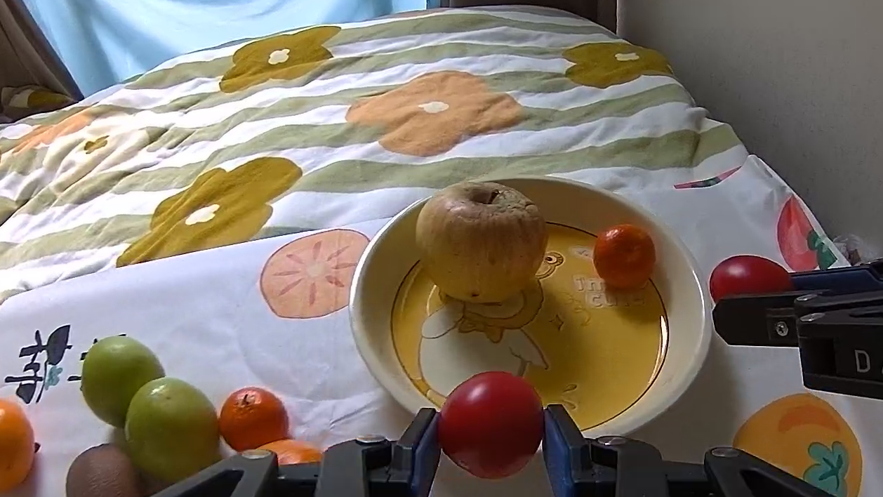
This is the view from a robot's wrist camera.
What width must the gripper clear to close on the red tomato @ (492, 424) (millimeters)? 30 mm
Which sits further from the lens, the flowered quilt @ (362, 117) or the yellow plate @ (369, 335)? the flowered quilt
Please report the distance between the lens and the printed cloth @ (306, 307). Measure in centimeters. 31.7 cm
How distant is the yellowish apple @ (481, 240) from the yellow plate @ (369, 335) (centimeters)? 7.5 cm
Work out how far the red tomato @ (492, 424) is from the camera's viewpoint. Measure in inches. 5.4 in
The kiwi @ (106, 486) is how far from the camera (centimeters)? 19.7 cm
